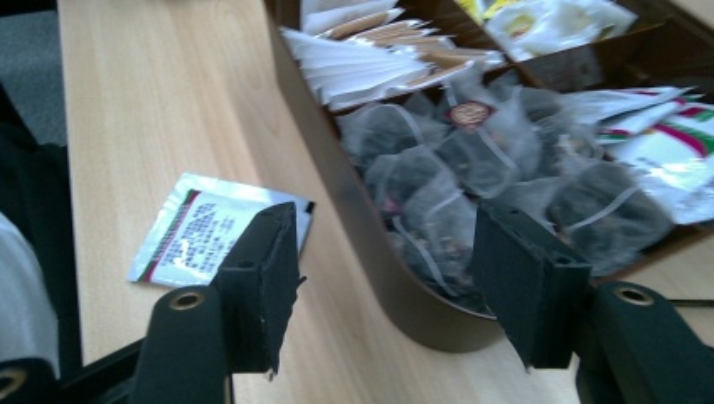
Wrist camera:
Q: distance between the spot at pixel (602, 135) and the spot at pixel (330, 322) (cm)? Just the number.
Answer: 17.7
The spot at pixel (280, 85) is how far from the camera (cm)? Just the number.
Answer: 26.0
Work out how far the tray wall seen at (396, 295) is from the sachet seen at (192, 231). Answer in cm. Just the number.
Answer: 12.0
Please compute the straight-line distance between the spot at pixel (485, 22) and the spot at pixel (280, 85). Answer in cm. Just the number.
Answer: 15.5
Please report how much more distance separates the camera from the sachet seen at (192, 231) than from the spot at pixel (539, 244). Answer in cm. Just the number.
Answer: 12.9
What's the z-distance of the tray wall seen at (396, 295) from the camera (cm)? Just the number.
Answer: 15.5
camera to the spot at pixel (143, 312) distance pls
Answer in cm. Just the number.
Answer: 18.1
